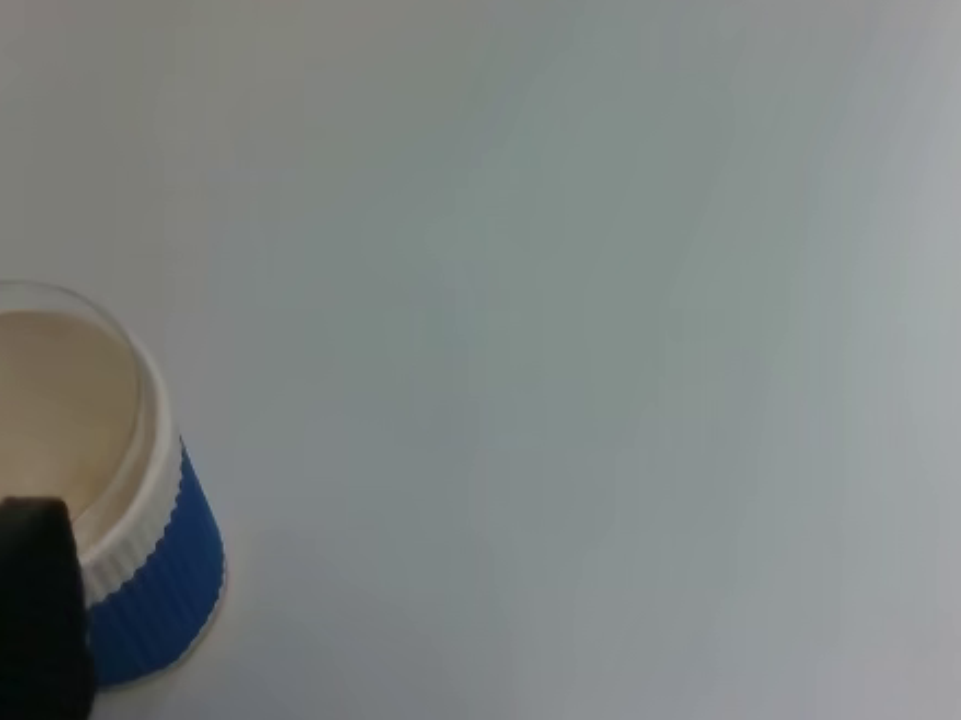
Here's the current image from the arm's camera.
**Question:** fingers to the blue cup how far
In centimetres, please. No need to be exact. Answer in JSON.
**Answer:** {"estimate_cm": 23}

